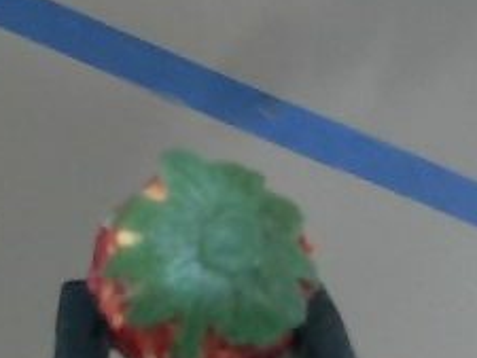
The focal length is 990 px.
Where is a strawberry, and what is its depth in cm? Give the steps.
Pixel: (200, 299)
Endpoints: (123, 206), (285, 347)
Size in pixels = √((285 − 123)² + (347 − 206)²) = 215 px
True size ≈ 3.0 cm
Distance = focal length × true size ÷ size in pixels = 990 × 3.0 ÷ 215 = 13.8 cm
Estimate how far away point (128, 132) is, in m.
0.21
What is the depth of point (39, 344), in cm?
23.2
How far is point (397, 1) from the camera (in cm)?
20.6
